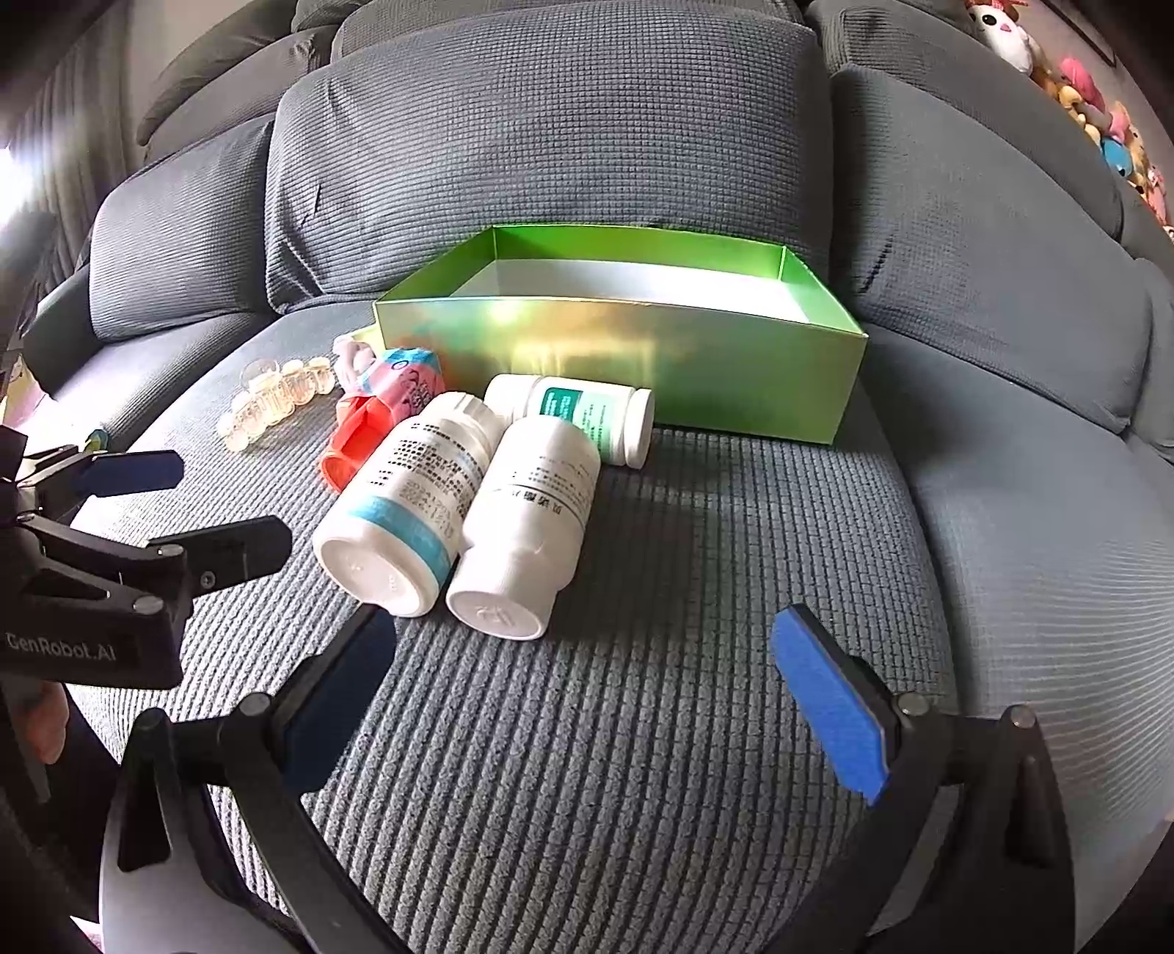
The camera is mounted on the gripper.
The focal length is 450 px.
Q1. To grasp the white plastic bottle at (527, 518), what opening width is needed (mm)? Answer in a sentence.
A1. It measures about 45 mm.

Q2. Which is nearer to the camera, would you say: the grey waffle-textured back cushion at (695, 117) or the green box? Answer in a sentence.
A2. The green box is nearer.

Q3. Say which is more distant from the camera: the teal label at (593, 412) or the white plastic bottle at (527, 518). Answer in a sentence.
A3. The teal label lies farther out.

